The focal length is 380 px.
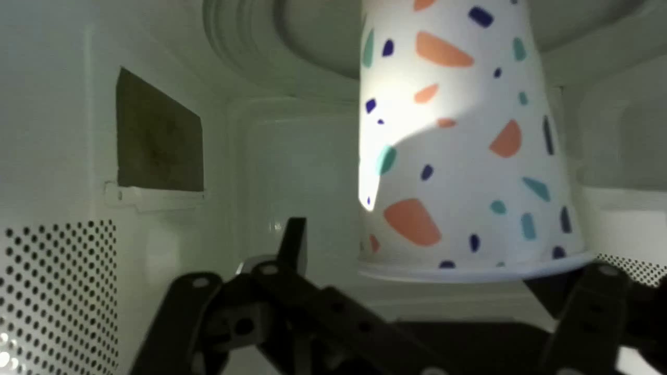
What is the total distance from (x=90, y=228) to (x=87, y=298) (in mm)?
24

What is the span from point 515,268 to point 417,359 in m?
0.05

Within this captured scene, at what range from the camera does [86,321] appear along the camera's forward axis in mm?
131

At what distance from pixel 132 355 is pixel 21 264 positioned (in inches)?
2.91

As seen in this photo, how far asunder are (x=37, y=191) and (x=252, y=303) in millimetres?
71

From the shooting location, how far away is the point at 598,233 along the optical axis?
31.7 centimetres

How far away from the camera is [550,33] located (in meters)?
0.22

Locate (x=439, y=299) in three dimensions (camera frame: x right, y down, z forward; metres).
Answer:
(0.092, 0.099, 0.341)

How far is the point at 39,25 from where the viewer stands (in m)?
0.12

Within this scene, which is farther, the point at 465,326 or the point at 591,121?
the point at 591,121

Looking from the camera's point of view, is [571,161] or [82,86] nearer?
[82,86]

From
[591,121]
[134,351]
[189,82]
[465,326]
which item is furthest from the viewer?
[591,121]

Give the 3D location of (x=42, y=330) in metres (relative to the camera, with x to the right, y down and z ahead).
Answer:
(-0.087, 0.042, 0.113)

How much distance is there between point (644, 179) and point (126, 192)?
33.9 centimetres

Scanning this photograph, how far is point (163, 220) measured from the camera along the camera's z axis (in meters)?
0.20

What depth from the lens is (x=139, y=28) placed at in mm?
179

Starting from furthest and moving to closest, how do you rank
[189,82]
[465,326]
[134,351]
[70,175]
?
[189,82] > [134,351] > [70,175] > [465,326]

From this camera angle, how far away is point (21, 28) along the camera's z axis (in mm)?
109

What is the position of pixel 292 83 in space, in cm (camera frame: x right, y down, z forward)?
(-3.1, -7.5, 27.0)

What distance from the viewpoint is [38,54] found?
0.377 feet

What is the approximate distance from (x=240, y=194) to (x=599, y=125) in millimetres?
315

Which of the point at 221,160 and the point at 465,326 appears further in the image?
the point at 221,160

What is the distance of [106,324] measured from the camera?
14.2 centimetres
